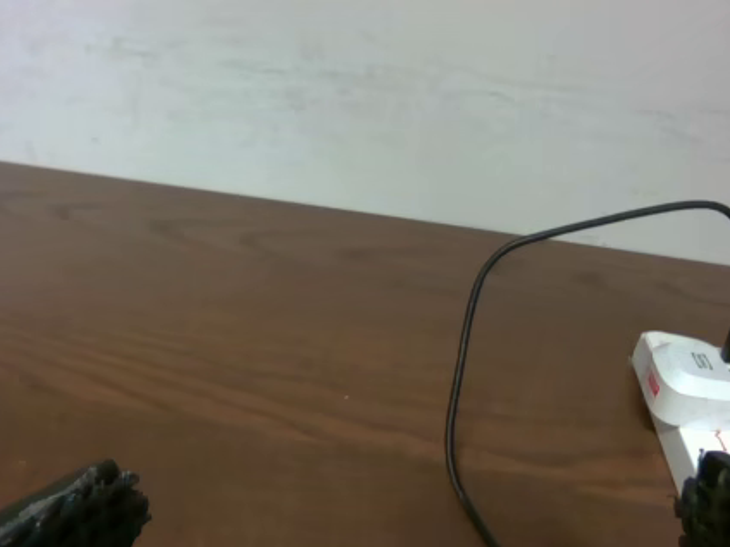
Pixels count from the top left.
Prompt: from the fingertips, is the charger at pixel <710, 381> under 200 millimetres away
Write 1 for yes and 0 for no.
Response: 0

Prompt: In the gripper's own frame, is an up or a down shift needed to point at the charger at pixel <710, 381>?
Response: down

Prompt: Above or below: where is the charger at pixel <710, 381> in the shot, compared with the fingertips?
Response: above

